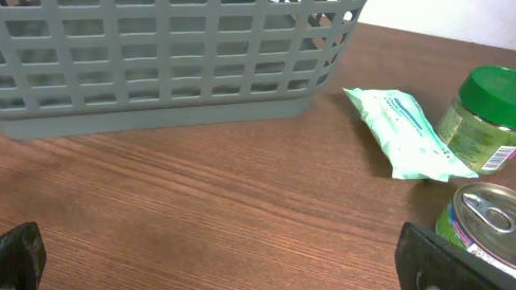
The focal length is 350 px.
Q1. Suppose the teal packet seen at column 421, row 157 and the green jar swapped positions. From the camera's view, which side of the green jar would the teal packet seen at column 421, row 157 sit on, left or right?
A1. right

Q2. To find the basket seen at column 79, row 52 in a copy of this photo rotated 180 degrees, should you look on the right or left?
A2. right

Q3. Which way must the camera pan, right or left, for the green jar to arrive at the middle of the frame?
A3. right

Q4. Should a hand pushing the teal packet seen at column 421, row 157 toward the gripper rest on its left side, camera's view?
A4. no

